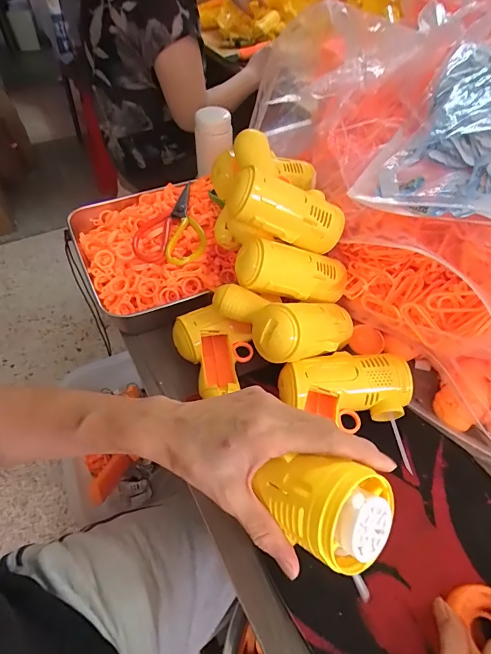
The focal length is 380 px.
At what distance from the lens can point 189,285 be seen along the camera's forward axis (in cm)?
46.6

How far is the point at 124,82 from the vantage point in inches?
35.33

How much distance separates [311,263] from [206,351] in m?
0.15

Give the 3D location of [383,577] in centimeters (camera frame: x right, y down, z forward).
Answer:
(11.7, 21.2, 32.2)

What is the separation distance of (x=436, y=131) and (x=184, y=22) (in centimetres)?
68.9

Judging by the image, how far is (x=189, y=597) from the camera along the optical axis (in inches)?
16.50

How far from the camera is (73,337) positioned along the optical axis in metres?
1.35

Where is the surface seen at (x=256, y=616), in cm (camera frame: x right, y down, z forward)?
(0.9, 23.4, 30.8)

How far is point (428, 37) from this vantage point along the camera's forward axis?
49.7 centimetres

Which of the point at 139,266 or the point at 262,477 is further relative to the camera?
the point at 139,266

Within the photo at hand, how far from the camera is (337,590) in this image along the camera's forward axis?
311 millimetres

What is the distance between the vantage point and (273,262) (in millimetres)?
408

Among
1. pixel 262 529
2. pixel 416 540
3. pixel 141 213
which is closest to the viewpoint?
pixel 262 529

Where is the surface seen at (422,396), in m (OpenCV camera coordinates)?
(0.202, 0.080, 0.436)

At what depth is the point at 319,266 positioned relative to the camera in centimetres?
43.4

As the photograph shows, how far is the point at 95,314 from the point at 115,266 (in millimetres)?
248

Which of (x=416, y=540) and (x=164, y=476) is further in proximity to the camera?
(x=164, y=476)

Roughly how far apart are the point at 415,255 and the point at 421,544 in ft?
0.93

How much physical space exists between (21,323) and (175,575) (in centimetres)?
121.4

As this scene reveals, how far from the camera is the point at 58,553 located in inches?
16.39

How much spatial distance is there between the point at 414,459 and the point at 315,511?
0.22 meters

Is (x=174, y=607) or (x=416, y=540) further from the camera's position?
(x=174, y=607)

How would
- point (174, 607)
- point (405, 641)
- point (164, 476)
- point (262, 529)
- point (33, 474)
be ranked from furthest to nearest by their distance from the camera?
point (33, 474) > point (164, 476) > point (174, 607) > point (405, 641) > point (262, 529)
